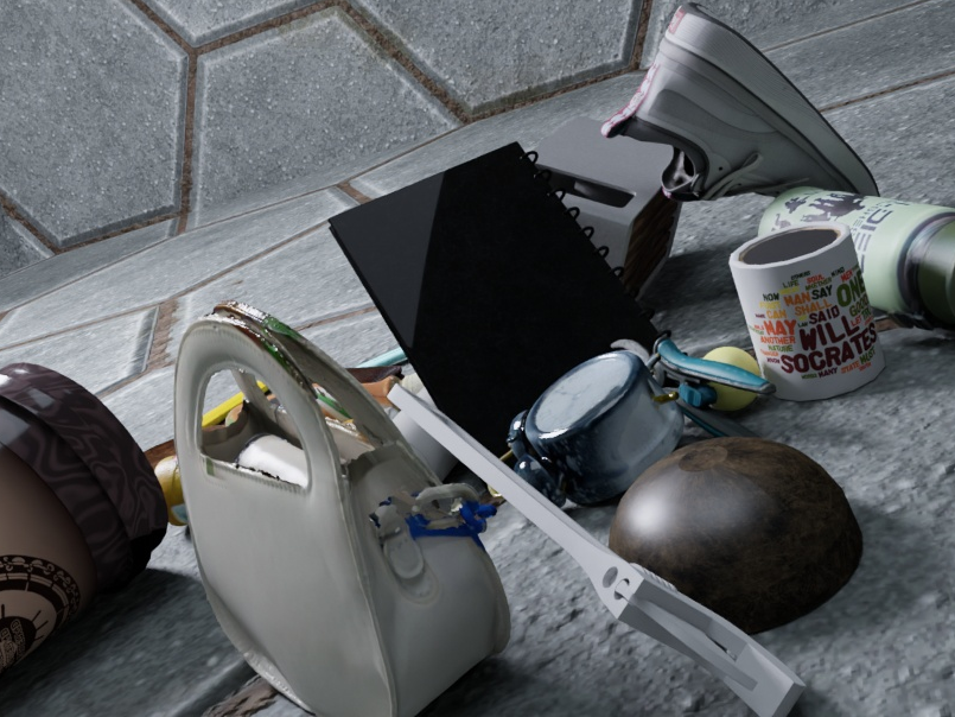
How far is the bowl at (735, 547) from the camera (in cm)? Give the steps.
Edges: (647, 469), (842, 588)
True size ≈ 10.9 cm
Size in the image = √((842 - 647)² + (588 - 469)²) = 228 px
Focal length ≈ 1090 px
Depth = focal length · true size / size in the image = 1090 · 10.9 / 228 = 52.1 cm
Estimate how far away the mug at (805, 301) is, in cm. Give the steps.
Edges: (785, 229), (833, 397)
True size ≈ 11.1 cm
Size in the image = √((833 - 785)² + (397 - 229)²) = 175 px
Depth = focal length · true size / size in the image = 1090 · 11.1 / 175 = 69.1 cm
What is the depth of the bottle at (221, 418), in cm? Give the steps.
Edges: (170, 525), (346, 417)
True size ≈ 14.9 cm
Size in the image = √((346 - 170)² + (525 - 417)²) = 206 px
Depth = focal length · true size / size in the image = 1090 · 14.9 / 206 = 78.8 cm
